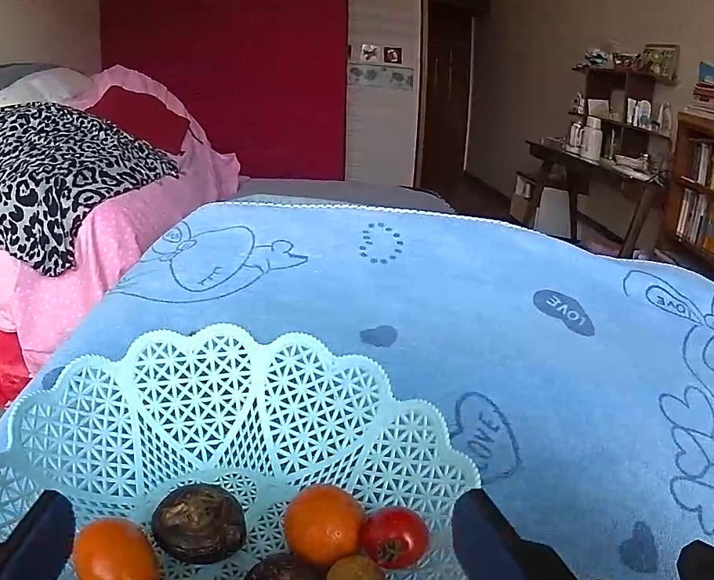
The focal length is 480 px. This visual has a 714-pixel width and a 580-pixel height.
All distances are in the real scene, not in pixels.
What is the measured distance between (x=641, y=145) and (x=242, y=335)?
2.858m

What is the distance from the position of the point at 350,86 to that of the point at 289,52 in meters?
0.573

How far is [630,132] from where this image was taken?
234.1 centimetres

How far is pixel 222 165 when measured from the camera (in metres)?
2.284

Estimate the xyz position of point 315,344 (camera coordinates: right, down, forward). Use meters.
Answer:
(-0.022, 0.029, 0.257)

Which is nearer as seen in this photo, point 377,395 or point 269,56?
point 377,395

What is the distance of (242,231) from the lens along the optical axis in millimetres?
509

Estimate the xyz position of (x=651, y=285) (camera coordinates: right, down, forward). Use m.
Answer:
(0.383, -0.020, 0.539)

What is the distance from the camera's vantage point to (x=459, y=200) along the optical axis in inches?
167.61

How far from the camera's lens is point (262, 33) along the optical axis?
10.075ft

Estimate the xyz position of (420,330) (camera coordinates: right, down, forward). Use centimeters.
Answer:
(5.2, 3.2, 39.2)

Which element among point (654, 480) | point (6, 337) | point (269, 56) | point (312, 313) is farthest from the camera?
point (269, 56)

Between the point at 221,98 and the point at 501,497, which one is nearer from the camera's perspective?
the point at 501,497

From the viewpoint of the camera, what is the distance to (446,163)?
548.7cm

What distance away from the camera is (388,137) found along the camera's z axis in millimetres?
3676

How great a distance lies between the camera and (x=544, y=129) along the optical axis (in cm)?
362.8

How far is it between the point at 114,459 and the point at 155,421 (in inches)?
1.23

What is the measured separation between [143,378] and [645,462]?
1.089 feet

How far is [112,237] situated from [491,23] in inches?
200.03

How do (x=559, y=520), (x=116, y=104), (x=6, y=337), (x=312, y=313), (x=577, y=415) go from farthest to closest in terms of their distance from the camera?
1. (x=116, y=104)
2. (x=6, y=337)
3. (x=312, y=313)
4. (x=577, y=415)
5. (x=559, y=520)

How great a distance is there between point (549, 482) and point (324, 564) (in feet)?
0.511

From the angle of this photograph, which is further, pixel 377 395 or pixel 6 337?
pixel 6 337

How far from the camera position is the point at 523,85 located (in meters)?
3.973
